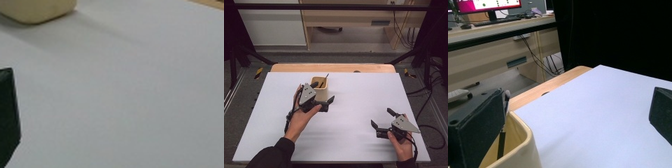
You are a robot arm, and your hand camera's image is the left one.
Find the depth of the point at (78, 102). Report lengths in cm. 24.4 cm.
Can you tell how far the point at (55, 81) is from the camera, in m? 0.267 m.
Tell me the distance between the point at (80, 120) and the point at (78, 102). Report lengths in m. 0.020 m.
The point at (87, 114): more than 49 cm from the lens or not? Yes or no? No.
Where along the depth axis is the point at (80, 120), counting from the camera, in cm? 22.9 cm.
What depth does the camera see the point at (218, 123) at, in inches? 9.0 in.
